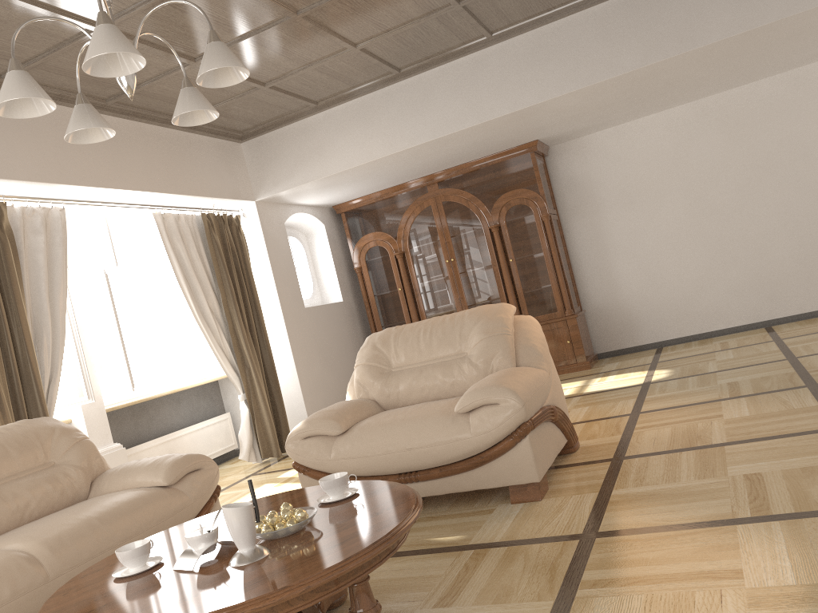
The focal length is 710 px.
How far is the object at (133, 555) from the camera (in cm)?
218.1
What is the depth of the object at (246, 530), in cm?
201.4
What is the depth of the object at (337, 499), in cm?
247.1
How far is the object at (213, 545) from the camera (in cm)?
212.1
